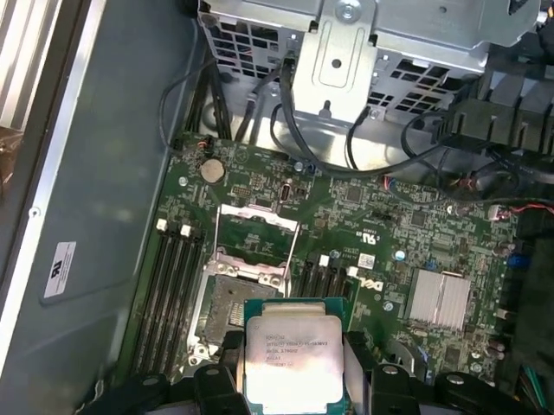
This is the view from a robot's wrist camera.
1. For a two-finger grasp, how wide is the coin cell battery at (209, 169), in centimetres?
Roughly 1.9 cm.
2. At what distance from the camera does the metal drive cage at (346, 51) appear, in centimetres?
Roughly 21.9 cm.
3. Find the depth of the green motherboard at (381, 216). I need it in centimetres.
Roughly 29.1 cm.
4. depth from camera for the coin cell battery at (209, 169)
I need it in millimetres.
Roughly 292 mm.
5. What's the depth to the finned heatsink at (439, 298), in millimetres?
Roughly 279 mm.
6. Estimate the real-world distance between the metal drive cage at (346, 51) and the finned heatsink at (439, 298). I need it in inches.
Roughly 8.0 in.
